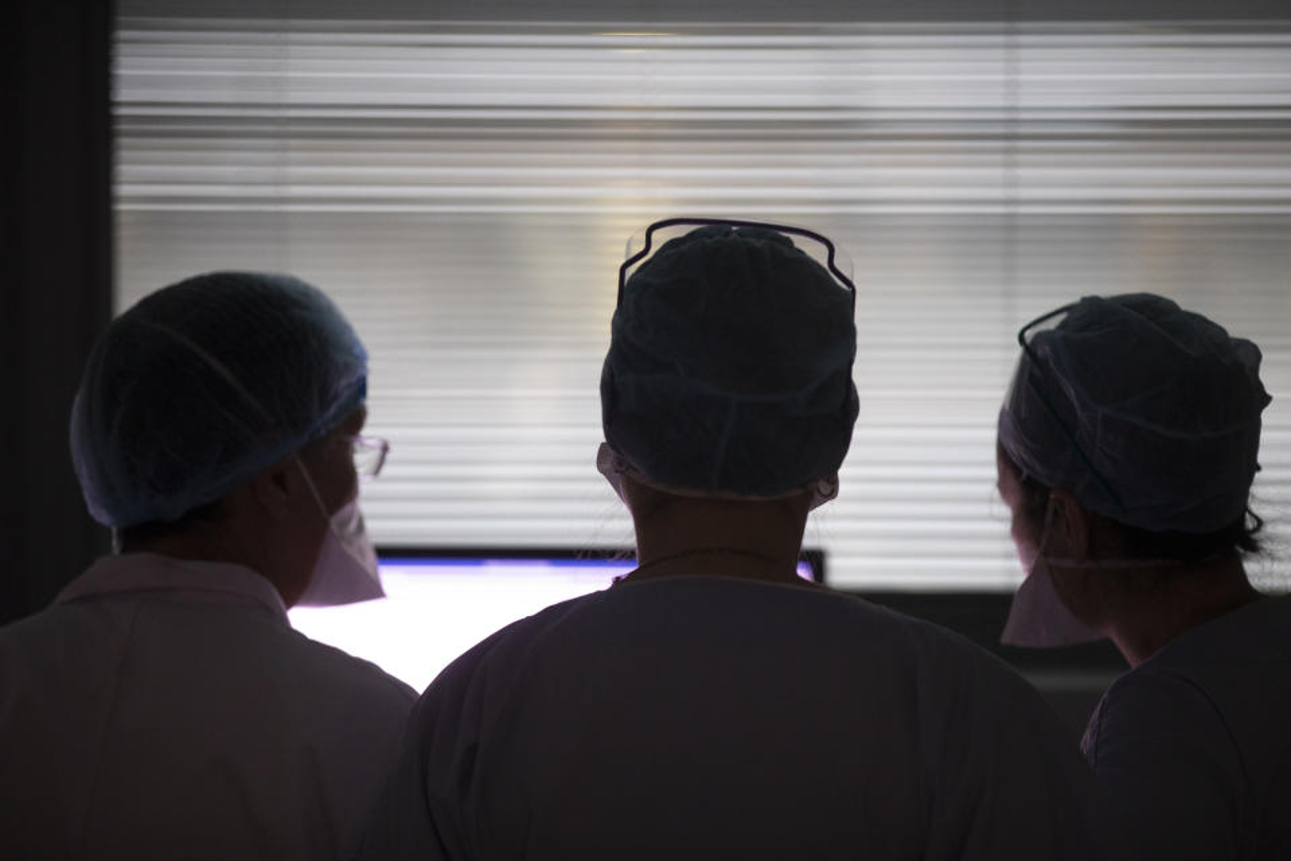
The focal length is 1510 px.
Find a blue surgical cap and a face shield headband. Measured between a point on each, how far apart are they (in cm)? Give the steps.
Blue surgical cap: pixel (209, 393), depth ≈ 110.4 cm
Face shield headband: pixel (736, 223), depth ≈ 103.7 cm
Gap in the image plane ≈ 39.7 cm
Depth gap = 110.4 - 103.7 = 6.7 cm
Distance = √(gap in the image plane² + depth gap²) = √(39.7² + 6.7²) = 40.3 cm
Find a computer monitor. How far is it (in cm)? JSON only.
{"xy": [463, 600], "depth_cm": 139.6}
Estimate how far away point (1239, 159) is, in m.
1.769
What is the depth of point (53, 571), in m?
1.803
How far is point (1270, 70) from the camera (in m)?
1.775
